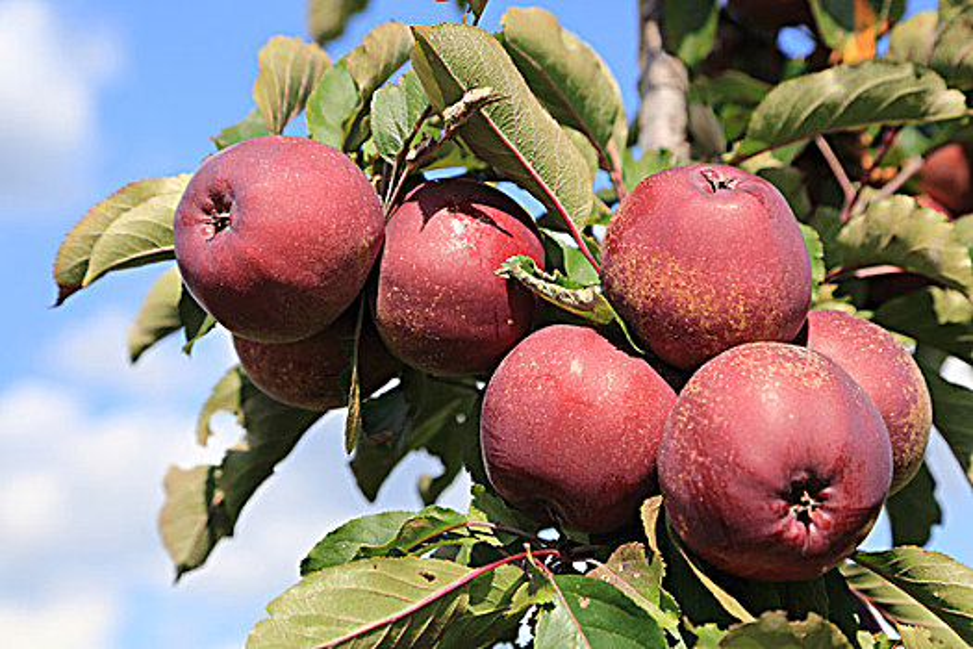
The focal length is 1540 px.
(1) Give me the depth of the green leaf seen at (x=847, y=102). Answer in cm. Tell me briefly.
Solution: It's 63.3 cm away.
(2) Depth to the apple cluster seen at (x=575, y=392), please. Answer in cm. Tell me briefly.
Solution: About 48.6 cm from the camera.
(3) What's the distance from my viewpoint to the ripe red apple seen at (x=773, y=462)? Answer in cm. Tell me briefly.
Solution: About 44.9 cm from the camera.
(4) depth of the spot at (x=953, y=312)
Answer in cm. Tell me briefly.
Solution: 66.8 cm, roughly.
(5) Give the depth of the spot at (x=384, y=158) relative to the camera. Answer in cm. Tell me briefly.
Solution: It's about 54.6 cm away.
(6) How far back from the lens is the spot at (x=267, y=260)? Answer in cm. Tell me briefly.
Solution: Roughly 50.3 cm from the viewpoint.
